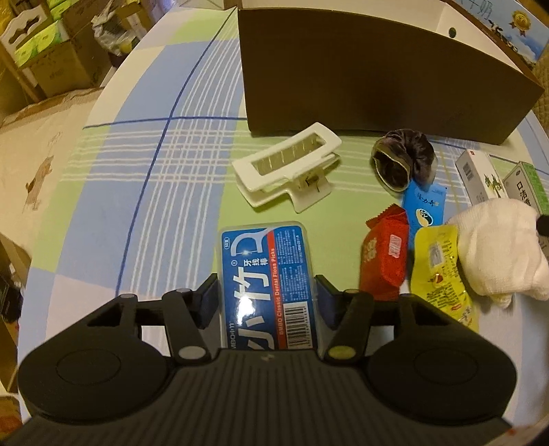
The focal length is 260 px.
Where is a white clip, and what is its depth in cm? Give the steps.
Location: (290, 167)
Edges: (244, 197), (336, 154)
Size in the image = √((336 - 244)² + (197 - 154)²) = 102 px
Real size ≈ 7.5 cm
Depth = focal length · real size / size in the image = 260 · 7.5 / 102 = 19.1 cm
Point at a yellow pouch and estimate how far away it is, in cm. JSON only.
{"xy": [435, 281], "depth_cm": 13.6}
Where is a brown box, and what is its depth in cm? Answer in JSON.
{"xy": [343, 70], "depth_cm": 16.1}
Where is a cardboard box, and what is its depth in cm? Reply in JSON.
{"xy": [481, 180], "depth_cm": 18.3}
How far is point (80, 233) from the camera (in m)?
0.185
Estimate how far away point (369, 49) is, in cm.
14.1
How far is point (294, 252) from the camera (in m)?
0.143
